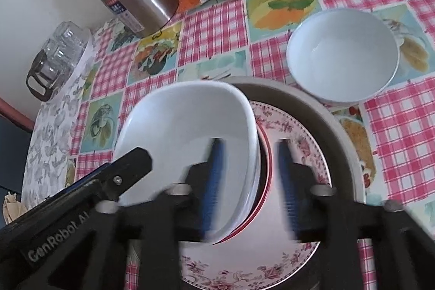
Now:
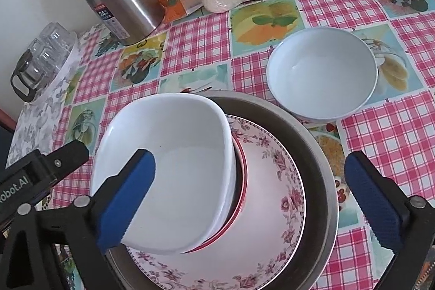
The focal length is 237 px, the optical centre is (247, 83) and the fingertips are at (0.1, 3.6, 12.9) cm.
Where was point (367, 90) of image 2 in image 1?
[389, 71]
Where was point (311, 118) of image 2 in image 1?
[334, 101]
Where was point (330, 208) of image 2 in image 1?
[356, 194]
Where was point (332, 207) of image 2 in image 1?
[358, 192]
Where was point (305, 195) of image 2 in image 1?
[331, 180]
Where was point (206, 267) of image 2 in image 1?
[230, 258]
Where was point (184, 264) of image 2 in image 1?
[208, 255]
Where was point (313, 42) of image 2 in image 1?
[332, 24]
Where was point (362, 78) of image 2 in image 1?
[383, 59]
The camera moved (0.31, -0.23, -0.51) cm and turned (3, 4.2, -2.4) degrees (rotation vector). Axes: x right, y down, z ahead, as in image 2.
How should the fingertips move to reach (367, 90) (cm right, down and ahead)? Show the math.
In image 1: (389, 71)
Lens distortion: too large to triangulate
Estimated depth ≈ 20.7 cm
Right of the camera ≈ 11.4 cm
Down from the camera ≈ 0.7 cm
Offset = (right, down, depth) - fingertips = (11.4, 0.7, 20.7) - (0.1, 3.6, 12.9) = (11.3, -2.9, 7.8) cm
If I closed now, would that point be between the fingertips? no
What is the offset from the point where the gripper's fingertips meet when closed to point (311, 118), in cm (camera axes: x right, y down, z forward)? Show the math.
In image 1: (334, 101)
Lens distortion: small
Without the rotation = (334, 101) rotated by (-3, -4.2, 2.4) degrees = (314, 116)
Shift in x = 314 - 311 = 3 px, too small to triangulate
Estimated depth ≈ 20.3 cm
Right of the camera ≈ 5.6 cm
Down from the camera ≈ 3.2 cm
Offset = (right, down, depth) - fingertips = (5.6, 3.2, 20.3) - (0.1, 3.6, 12.9) = (5.5, -0.4, 7.4) cm
If I closed now, would that point be between the fingertips? no
